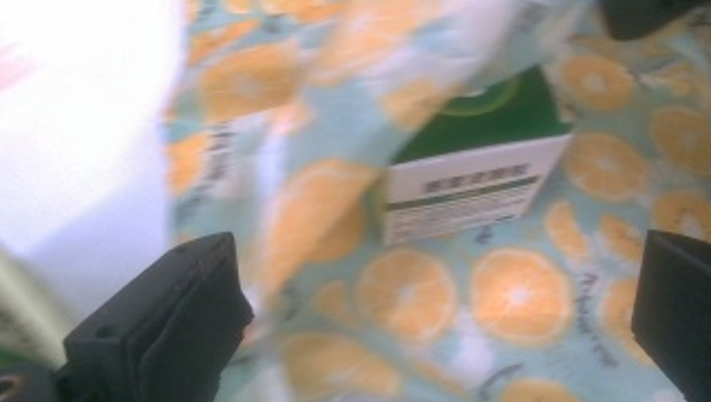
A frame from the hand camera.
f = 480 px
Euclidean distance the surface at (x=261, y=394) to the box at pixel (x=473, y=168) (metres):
0.128
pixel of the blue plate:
Can't see any blue plate.
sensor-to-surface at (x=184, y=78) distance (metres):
0.281
